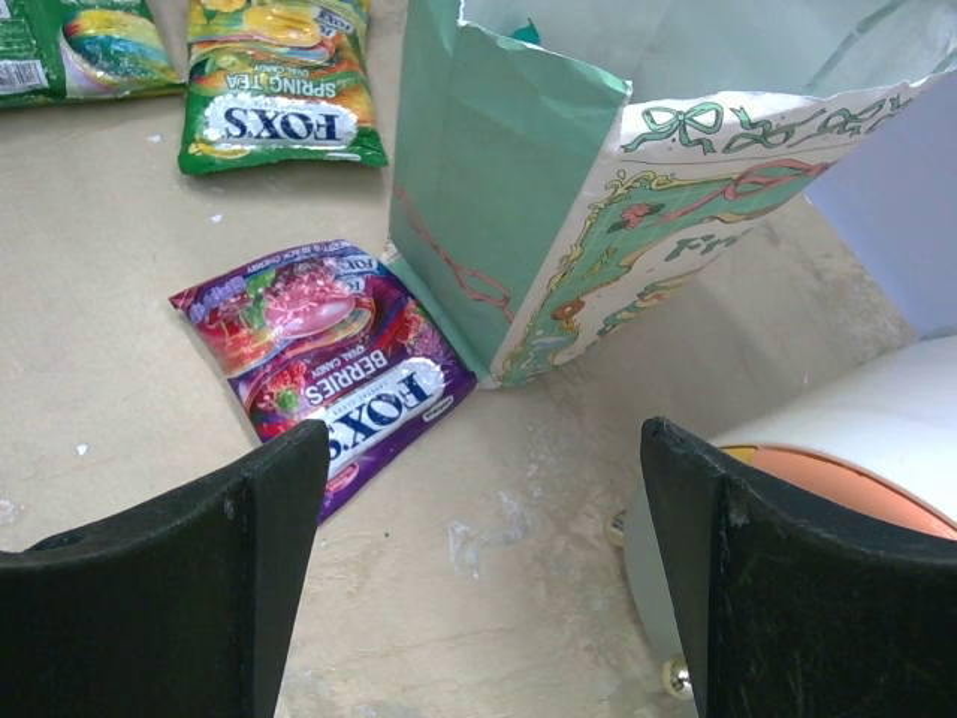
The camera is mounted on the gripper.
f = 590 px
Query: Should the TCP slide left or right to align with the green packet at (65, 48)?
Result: left
